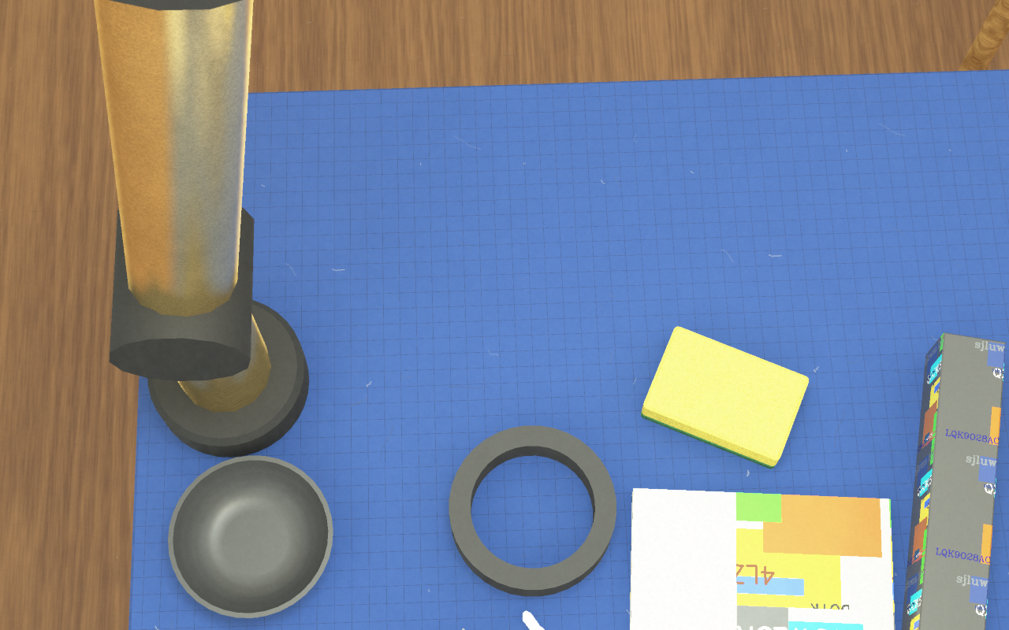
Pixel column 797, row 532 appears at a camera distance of 39.3 inches.
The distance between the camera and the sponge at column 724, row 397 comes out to 39.8 inches.
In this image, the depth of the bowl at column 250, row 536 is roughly 39.5 inches.
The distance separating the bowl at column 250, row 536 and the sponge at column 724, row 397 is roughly 12.0 inches.
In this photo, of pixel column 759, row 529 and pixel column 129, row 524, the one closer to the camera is pixel column 759, row 529.
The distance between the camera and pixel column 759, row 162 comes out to 43.0 inches.
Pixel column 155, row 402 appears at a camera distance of 39.4 inches.
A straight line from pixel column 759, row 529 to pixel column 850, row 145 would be 10.9 inches long.
